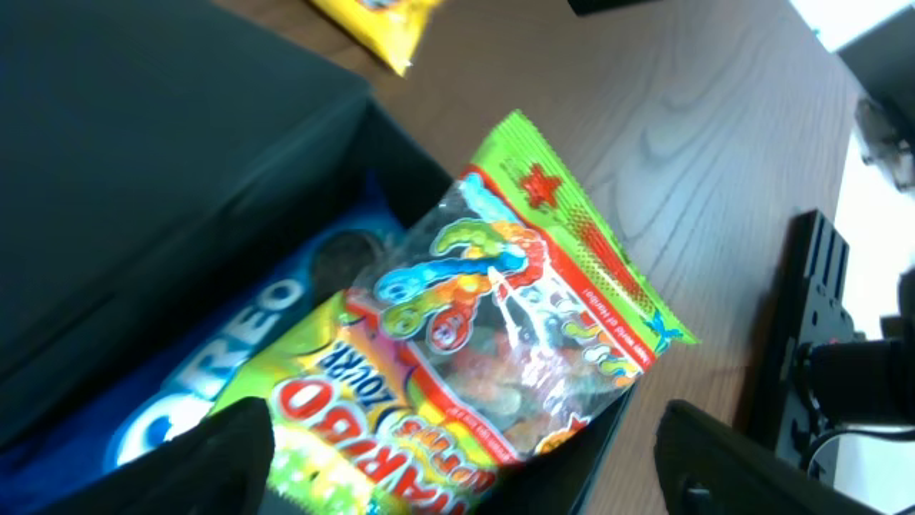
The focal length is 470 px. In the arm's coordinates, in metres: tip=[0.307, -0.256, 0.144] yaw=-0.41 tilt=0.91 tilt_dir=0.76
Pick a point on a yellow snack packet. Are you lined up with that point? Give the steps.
Yellow snack packet: pixel (386, 22)
Going straight down, the gripper lands at: (331, 423)
Offset right in the picture ≈ 0.009 m
Offset up in the picture ≈ 0.228 m
Picture right, in the arm's axes = (cos(yaw), sin(yaw)) = (cos(-0.41), sin(-0.41)) = (0.917, -0.399)
Picture up, in the arm's axes = (-sin(yaw), cos(yaw)) = (0.399, 0.917)
Move = offset right × picture right + offset up × picture up = 0.009 × (0.917, -0.399) + 0.228 × (0.399, 0.917) = (0.099, 0.205) m
Target = tip + move = (0.307, -0.256) + (0.099, 0.205) = (0.406, -0.051) m
Distance to move = √(0.099² + 0.205²) = 0.228 m
Lined up (within 0.02 m)? 0.228 ≥ 0.02, so no
